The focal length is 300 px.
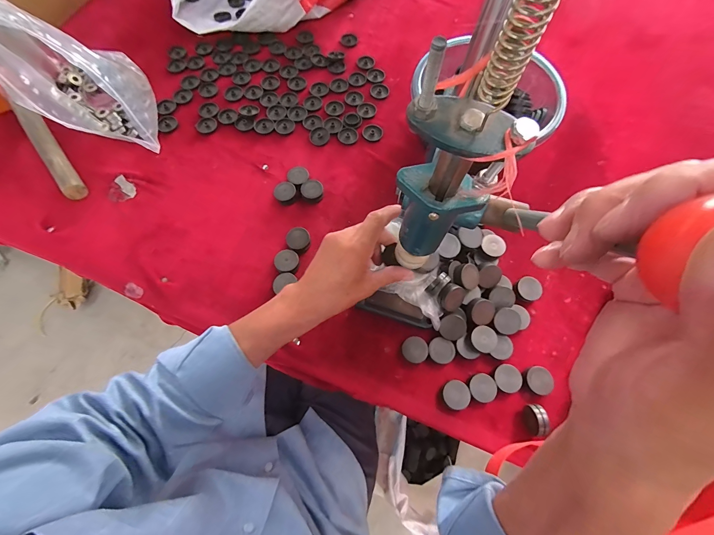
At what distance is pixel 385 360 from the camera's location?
39.0cm

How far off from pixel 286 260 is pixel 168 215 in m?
0.207

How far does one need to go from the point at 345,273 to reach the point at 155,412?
22.1 cm

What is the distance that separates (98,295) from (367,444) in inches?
47.47

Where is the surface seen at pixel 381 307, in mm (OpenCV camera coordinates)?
(32, 52, 394)

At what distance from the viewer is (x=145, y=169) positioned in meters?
0.493

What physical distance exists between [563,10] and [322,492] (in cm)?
96.9

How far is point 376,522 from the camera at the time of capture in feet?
3.023

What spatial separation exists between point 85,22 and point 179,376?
72.5cm

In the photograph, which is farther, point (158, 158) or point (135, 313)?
point (135, 313)

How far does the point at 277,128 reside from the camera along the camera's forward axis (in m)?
0.513

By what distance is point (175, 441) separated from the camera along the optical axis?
12.30 inches

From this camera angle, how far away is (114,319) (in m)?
1.132

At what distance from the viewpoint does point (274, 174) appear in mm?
486

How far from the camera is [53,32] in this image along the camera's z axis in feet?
1.282

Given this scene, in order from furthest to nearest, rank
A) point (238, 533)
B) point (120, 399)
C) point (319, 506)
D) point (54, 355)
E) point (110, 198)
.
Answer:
point (54, 355)
point (110, 198)
point (319, 506)
point (238, 533)
point (120, 399)

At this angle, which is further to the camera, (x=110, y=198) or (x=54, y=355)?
(x=54, y=355)

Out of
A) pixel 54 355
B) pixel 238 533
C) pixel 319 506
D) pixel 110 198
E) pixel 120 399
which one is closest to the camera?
pixel 120 399

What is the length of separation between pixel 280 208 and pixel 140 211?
0.213 meters

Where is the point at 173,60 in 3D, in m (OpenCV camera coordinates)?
(-0.339, -0.381, 0.558)

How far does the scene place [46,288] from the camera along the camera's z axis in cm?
115.5

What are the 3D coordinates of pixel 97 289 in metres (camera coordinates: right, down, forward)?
(-0.984, 0.082, 1.149)

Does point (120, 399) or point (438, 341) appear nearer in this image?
point (120, 399)
